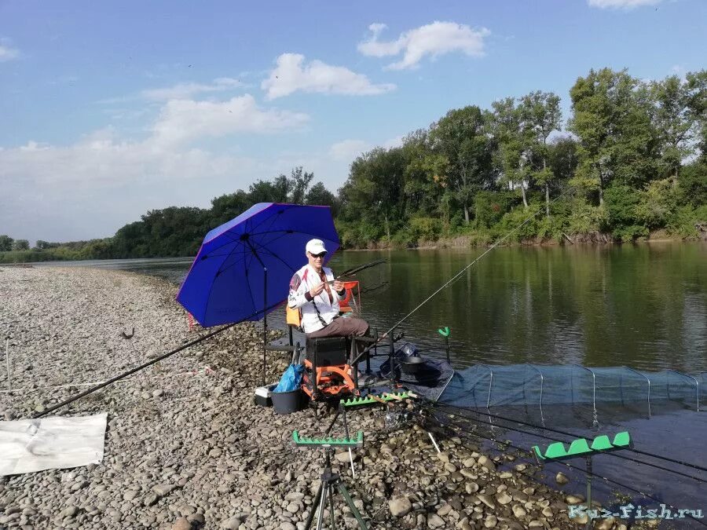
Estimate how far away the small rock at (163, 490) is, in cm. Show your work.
Endpoints: (152, 487), (176, 487)
True span: about 27.6 cm
Span in the image = 176 - 152 = 24 px
Focal length: about 470 px
Distance from the camera = focal length * true span / span in the image = 470 * 27.6 / 24 = 540.5 cm
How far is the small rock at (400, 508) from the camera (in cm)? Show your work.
Endpoints: (388, 506), (411, 506)
True span: about 25.5 cm
Span in the image = 411 - 388 = 23 px
Distance from the camera = focal length * true span / span in the image = 470 * 25.5 / 23 = 521.1 cm
